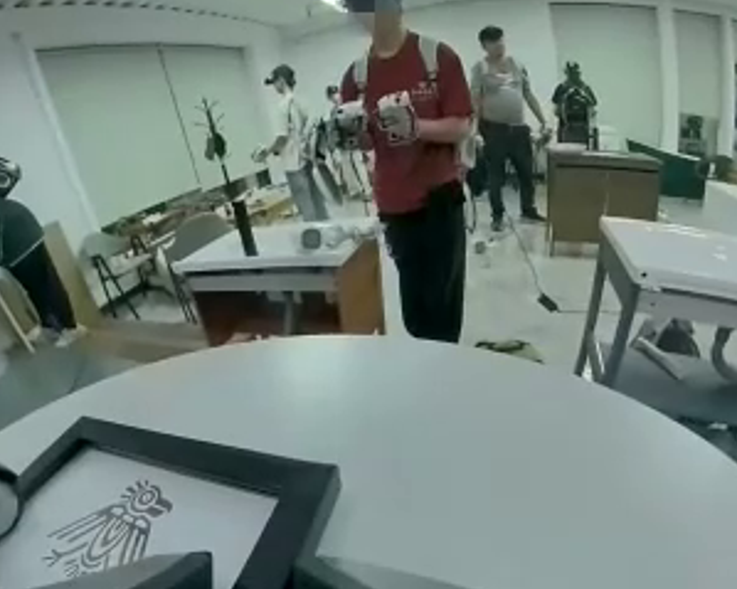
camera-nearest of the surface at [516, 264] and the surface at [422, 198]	surface at [422, 198]
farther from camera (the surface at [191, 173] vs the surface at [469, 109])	surface at [191, 173]
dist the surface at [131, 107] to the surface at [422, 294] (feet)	12.6
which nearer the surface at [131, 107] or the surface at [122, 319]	surface at [122, 319]
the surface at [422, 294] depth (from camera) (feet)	5.1
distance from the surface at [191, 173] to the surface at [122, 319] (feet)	7.5
